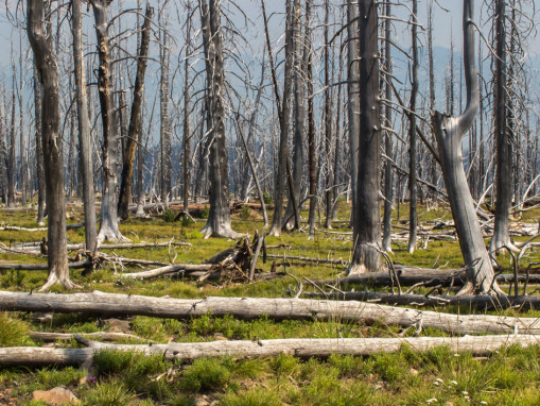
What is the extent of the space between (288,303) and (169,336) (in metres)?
1.46

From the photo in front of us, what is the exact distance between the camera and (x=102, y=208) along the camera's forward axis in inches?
671

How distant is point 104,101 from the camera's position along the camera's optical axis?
15.9 metres

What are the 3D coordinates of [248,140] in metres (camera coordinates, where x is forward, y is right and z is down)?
(14.72, -0.53, -1.46)

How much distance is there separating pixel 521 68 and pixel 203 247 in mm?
13529

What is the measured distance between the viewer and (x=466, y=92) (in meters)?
10.8

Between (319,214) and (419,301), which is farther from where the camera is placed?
(319,214)

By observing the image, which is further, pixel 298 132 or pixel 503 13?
pixel 298 132

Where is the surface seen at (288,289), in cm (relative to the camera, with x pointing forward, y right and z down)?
(939, 26, 131)

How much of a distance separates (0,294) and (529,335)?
579cm

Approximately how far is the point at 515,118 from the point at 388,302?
17227 millimetres

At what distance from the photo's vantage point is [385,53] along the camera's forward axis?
17665mm

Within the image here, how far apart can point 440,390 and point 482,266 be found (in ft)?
15.0

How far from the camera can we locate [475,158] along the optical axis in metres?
47.7

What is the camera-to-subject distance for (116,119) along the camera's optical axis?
21.7 metres

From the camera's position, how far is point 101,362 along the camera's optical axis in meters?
5.52

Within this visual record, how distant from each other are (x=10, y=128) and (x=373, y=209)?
49.2m

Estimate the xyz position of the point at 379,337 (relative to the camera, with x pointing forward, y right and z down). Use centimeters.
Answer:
(674, 116, 144)

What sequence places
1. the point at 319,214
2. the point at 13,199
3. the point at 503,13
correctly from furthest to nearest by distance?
1. the point at 13,199
2. the point at 319,214
3. the point at 503,13

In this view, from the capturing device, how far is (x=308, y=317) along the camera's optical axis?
7200 millimetres

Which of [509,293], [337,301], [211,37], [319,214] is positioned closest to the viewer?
[337,301]

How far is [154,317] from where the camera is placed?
7104 millimetres

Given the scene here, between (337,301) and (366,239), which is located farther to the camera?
(366,239)
